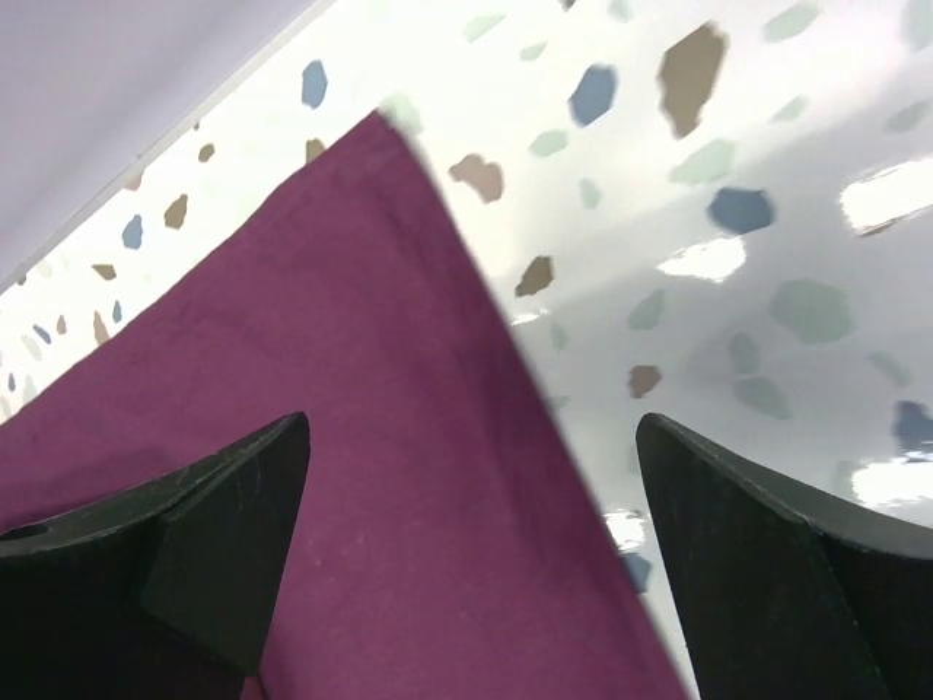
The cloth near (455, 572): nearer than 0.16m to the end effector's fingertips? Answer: yes
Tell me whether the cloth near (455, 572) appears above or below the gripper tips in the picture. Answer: below
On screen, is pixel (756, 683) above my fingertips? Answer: no
